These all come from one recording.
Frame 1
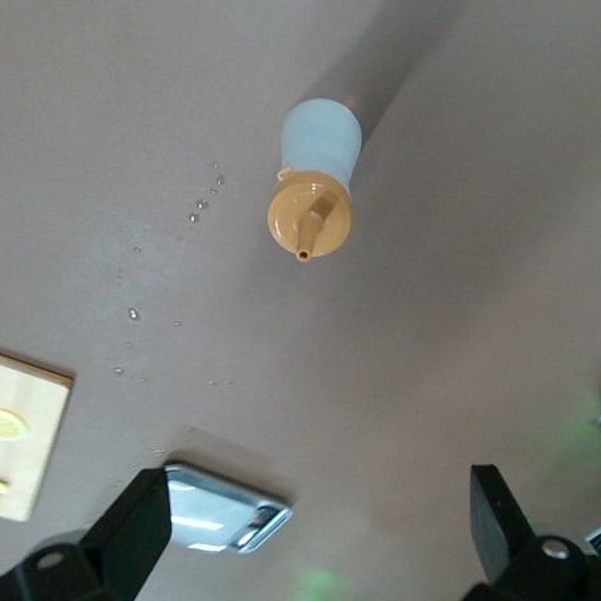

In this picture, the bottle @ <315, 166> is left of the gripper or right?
left
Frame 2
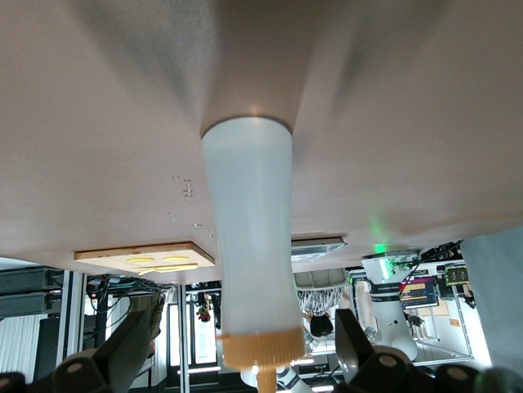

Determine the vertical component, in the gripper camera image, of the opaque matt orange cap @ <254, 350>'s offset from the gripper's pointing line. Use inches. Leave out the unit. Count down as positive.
1.2
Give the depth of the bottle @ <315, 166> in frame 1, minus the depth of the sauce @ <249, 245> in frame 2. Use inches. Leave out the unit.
5.1
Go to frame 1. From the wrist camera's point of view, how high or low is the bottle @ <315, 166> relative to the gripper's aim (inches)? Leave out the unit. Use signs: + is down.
-4.6
